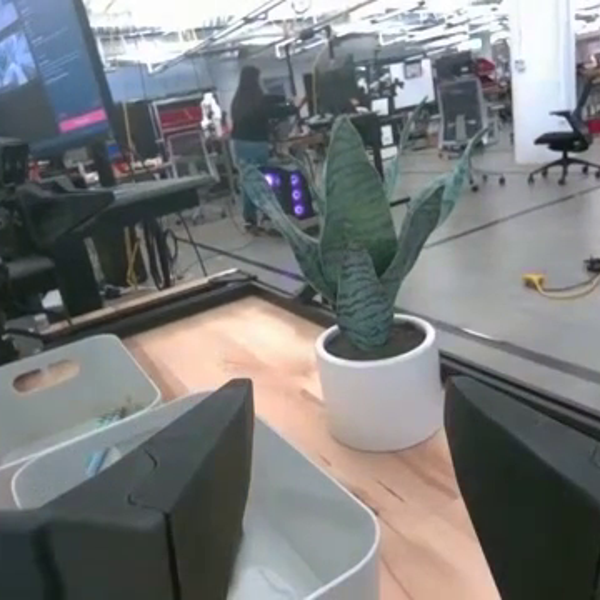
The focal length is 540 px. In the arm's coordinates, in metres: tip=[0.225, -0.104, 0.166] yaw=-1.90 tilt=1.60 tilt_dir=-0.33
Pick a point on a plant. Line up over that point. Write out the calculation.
Plant: at (370, 335)
Going straight down, the gripper lands: below the picture
Gap right in the picture ≈ 0.032 m
Gap up in the picture ≈ 0.278 m
Picture right, in the arm's axes = (cos(yaw), sin(yaw)) = (cos(-1.90), sin(-1.90)) = (-0.323, -0.946)
Picture up, in the arm's axes = (-sin(yaw), cos(yaw)) = (0.946, -0.323)
Move = gap right × picture right + gap up × picture up = 0.032 × (-0.323, -0.946) + 0.278 × (0.946, -0.323) = (0.253, -0.120) m
New position = tip + move = (0.225, -0.104) + (0.253, -0.120) = (0.478, -0.224) m
Length of the move = √(0.253² + (-0.120)²) = 0.280 m
Lined up to begin with (within 0.02 m)? 0.280 ≥ 0.02, so no
